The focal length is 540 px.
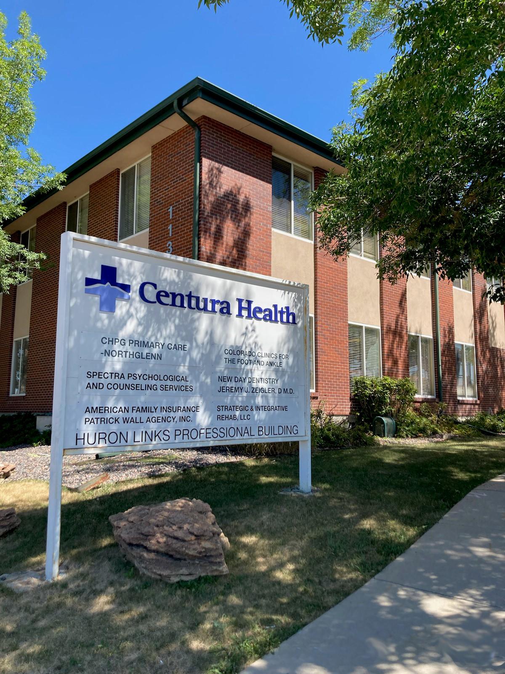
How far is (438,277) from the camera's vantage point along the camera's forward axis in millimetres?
18344

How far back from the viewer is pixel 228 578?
4.57 m

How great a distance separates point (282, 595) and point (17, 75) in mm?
14001

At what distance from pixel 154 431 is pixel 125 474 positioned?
3.29 meters

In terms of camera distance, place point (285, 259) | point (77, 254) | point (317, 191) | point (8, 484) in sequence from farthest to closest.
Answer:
point (285, 259)
point (317, 191)
point (8, 484)
point (77, 254)

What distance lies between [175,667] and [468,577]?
259cm

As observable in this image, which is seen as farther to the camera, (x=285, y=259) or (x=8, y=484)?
(x=285, y=259)

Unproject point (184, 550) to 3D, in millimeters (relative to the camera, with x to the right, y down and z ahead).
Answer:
(-579, 1819, 4570)

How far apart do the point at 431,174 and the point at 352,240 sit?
284 centimetres

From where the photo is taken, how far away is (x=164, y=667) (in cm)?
326

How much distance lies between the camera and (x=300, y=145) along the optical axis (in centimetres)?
1281

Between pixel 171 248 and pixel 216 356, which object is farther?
pixel 171 248

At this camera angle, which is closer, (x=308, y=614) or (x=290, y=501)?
(x=308, y=614)

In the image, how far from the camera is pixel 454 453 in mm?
10719

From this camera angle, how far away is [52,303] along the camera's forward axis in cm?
1606

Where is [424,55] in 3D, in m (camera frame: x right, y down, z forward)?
(2.00, -3.26, 6.22)

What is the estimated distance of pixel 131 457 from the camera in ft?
33.8

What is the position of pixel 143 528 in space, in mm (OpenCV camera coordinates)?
(-957, 1680, 4703)

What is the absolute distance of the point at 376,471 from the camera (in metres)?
8.66

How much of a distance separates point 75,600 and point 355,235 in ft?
27.9

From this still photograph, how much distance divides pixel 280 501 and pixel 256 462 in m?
2.83

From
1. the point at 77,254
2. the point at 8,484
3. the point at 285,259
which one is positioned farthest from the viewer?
the point at 285,259

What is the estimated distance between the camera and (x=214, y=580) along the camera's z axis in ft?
14.8
